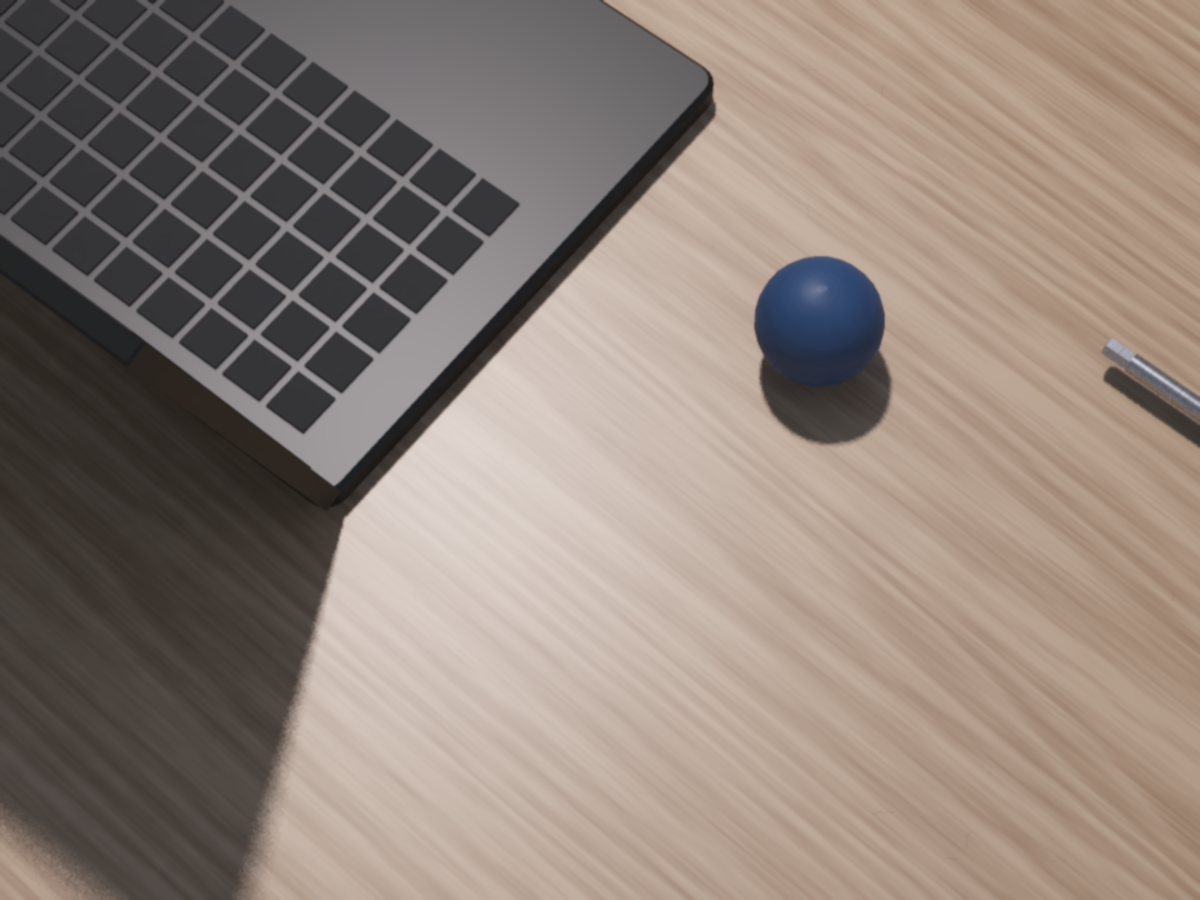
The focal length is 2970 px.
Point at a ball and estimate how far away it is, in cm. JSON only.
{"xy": [819, 321], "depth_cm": 95.0}
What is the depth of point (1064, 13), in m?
1.05
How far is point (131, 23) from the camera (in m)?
1.03
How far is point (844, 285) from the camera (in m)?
0.95
